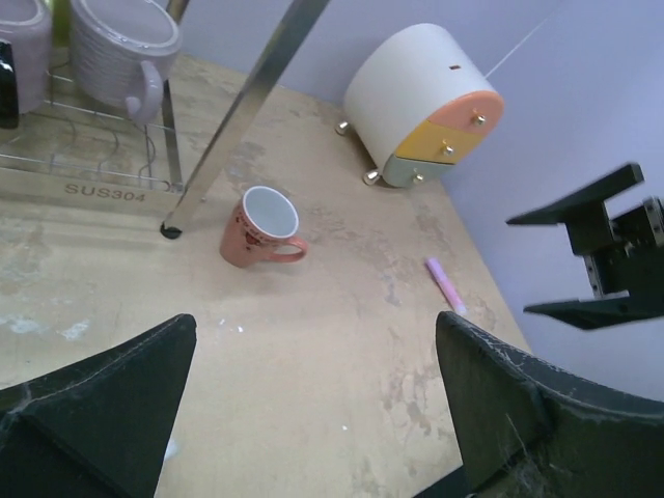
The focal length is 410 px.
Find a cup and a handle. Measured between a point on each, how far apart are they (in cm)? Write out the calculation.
Cup: at (247, 243), depth ≈ 44.0 cm
Handle: at (143, 111), depth ≈ 41.0 cm
Offset across the image ≈ 16.8 cm
Depth offset = 44.0 − 41.0 = 3.0 cm
Total distance = √(offset across the image² + depth offset²) = √(16.8² + 3.0²) = 17.1 cm
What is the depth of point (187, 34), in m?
0.62
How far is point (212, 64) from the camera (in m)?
0.67
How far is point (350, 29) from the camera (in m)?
0.71
